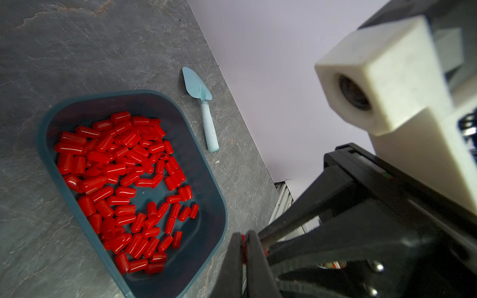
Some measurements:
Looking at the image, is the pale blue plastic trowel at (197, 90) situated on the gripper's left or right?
That's left.
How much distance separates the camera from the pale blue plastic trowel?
Maybe 37.0 centimetres.
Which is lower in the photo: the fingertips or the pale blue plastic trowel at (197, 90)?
In the photo, the fingertips appear lower than the pale blue plastic trowel at (197, 90).
